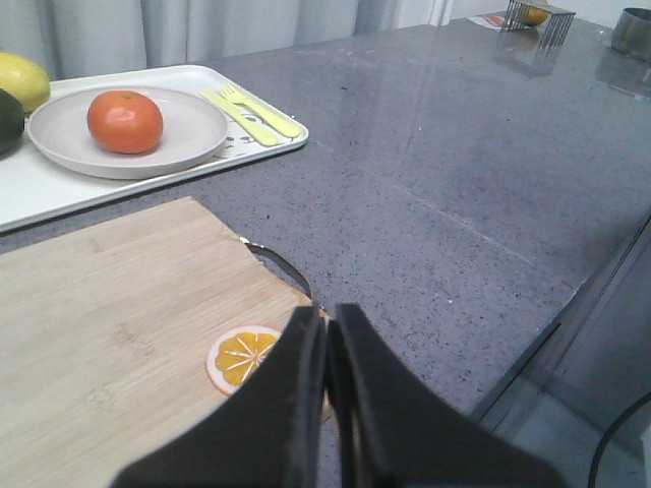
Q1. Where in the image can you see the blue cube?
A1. blue cube not found

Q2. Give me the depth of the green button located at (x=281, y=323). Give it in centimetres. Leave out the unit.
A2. green button not visible

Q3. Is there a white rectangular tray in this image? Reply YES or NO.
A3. YES

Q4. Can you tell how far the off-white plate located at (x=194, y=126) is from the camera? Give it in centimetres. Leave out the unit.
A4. 60.1

